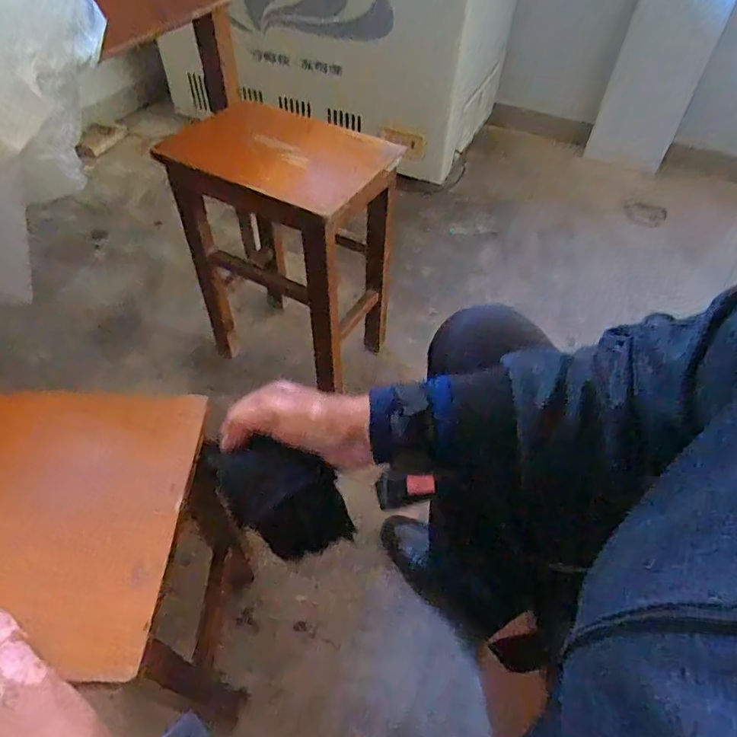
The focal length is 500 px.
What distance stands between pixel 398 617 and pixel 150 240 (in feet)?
3.841

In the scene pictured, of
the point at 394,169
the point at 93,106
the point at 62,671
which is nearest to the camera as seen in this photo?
the point at 62,671

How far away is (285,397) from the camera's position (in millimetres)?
436

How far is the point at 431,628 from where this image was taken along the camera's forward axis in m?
0.784

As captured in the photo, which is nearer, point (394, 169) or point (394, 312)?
point (394, 169)

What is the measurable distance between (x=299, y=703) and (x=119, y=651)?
493mm

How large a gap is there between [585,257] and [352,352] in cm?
100.8

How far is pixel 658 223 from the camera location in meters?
1.712

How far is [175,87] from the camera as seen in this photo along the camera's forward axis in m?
1.785

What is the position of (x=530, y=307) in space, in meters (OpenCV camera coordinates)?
(0.541, -0.205, 1.665)

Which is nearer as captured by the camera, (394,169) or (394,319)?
(394,169)

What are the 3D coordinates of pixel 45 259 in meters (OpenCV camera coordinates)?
(-0.795, -0.269, 1.225)

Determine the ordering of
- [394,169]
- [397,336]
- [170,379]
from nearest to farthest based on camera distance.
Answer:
[394,169]
[170,379]
[397,336]

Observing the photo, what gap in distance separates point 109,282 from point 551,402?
125.9cm

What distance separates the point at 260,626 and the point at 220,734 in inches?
5.55

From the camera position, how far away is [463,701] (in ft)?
2.399

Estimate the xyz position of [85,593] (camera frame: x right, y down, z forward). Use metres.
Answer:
(-0.206, 0.164, 0.362)

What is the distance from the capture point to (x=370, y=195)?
0.841 m

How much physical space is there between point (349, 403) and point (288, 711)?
0.554 meters

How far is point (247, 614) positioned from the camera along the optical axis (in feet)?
2.570

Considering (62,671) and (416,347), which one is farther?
(416,347)

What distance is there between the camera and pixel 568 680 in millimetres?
374

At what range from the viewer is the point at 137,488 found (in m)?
0.420
